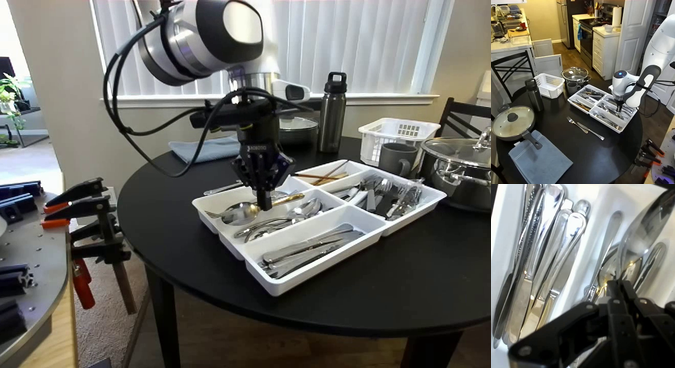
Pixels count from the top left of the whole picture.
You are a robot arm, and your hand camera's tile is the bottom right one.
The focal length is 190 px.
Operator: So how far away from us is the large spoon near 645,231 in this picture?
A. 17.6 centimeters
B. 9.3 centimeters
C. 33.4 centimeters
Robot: A
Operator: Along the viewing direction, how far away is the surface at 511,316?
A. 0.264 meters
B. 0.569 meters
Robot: A
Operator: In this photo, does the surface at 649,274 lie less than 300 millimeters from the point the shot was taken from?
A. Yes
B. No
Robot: A
